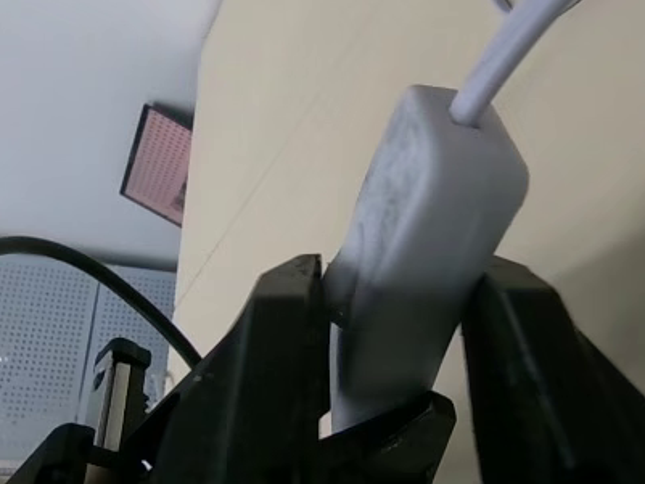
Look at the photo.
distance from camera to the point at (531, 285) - 7.8 cm
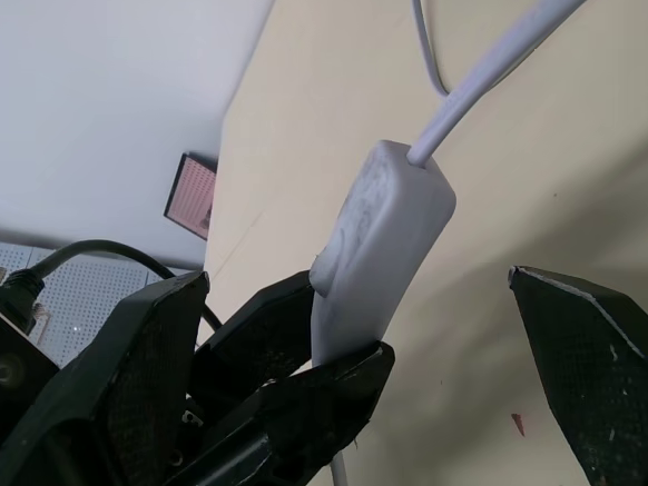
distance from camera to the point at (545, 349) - 9.0 cm
